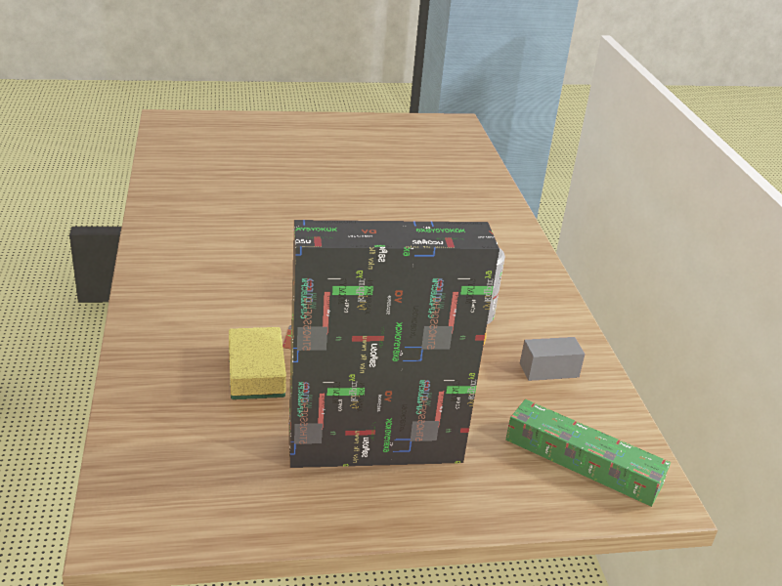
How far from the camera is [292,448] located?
41.21 inches

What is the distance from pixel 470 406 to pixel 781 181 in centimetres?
323.3

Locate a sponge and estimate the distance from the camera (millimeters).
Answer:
[256,363], 1162 millimeters

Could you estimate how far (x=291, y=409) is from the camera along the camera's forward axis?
1014 mm

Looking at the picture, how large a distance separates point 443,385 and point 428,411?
40mm

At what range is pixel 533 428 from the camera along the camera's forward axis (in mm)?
1100

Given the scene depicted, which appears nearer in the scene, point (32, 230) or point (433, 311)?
point (433, 311)

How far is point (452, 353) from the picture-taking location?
0.997 meters

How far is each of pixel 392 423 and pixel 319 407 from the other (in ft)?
0.289

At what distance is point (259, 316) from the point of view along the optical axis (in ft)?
4.297

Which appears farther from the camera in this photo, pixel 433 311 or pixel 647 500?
pixel 647 500

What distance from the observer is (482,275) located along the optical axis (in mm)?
945

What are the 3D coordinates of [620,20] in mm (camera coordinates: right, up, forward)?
(1113, 1326, 4452)

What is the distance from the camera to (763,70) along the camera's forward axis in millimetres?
4756

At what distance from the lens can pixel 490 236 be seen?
0.947 meters

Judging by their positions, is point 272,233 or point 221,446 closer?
point 221,446

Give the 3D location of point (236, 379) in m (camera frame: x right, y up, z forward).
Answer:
(-0.192, -0.107, 1.137)

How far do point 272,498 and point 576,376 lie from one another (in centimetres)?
46.1

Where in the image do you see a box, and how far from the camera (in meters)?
(587, 451), 1.072 meters
